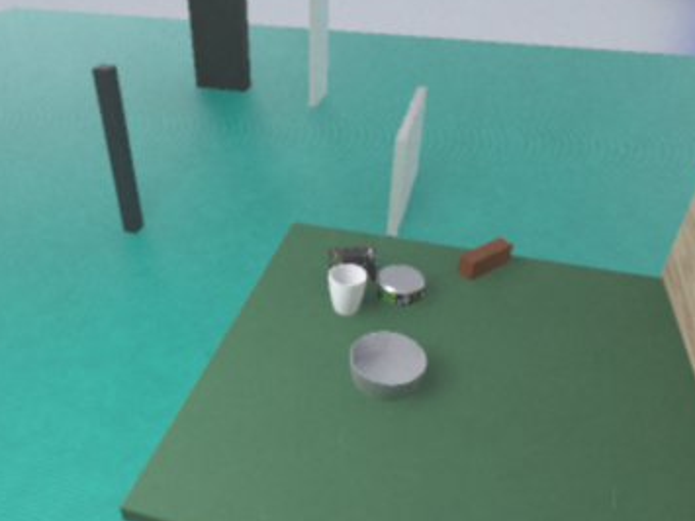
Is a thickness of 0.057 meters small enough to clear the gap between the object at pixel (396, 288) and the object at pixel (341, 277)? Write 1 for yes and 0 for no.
0
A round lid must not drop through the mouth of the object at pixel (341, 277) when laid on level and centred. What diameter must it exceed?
0.060 meters
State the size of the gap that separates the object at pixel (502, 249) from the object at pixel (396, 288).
0.090 meters
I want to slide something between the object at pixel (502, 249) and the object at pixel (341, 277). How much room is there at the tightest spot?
0.210 meters
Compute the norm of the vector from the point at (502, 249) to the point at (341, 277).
0.322 meters
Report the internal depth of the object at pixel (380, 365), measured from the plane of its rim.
0.036 meters
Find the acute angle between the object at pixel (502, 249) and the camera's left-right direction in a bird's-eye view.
38°
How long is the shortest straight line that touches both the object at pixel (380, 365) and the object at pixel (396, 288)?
0.116 meters
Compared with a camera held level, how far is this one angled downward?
34°
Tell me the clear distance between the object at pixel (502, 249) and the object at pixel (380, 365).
0.249 meters
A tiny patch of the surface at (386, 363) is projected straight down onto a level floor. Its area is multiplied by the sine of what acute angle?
89°
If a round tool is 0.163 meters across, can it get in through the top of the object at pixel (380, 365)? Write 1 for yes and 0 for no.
0
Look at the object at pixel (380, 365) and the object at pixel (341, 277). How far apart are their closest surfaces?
0.088 meters
